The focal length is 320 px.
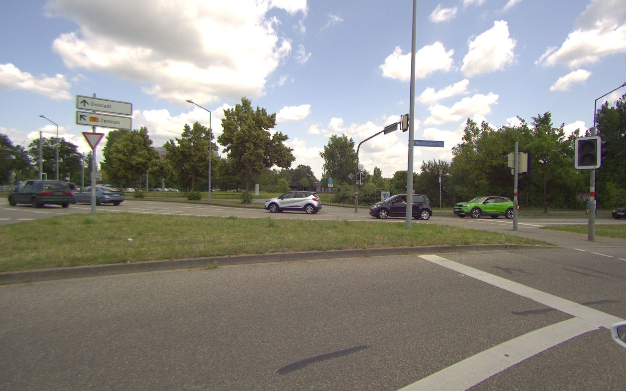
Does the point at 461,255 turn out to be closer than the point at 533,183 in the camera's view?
Yes

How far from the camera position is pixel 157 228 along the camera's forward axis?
840 cm

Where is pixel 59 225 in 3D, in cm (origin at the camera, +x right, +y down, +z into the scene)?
(-716, 75, 898)

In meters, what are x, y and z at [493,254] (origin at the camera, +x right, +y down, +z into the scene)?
(4.10, 1.25, 7.38)

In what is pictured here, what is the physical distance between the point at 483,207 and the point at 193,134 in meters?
30.9

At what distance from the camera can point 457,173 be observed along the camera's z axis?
33896 millimetres

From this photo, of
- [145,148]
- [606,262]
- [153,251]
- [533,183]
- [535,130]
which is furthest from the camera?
[145,148]

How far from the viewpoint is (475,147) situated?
31.5 m

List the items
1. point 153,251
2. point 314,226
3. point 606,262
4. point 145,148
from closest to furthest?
point 153,251, point 606,262, point 314,226, point 145,148

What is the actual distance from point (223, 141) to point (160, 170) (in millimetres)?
16128

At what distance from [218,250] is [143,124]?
44.6 metres

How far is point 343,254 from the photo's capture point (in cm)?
693

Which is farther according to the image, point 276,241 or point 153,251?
point 276,241

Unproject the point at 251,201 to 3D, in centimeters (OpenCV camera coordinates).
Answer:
(-650, 31, 3269)

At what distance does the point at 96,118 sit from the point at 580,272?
1672 centimetres

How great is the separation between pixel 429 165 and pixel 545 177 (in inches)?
484

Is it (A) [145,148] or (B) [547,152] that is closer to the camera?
(B) [547,152]

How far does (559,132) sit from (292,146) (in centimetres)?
2343

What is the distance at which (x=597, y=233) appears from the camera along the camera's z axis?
1126cm

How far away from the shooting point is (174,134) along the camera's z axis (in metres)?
38.1

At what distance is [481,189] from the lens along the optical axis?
31.4 metres

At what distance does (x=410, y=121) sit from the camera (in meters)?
10.7

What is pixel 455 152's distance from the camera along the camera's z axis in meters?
31.4
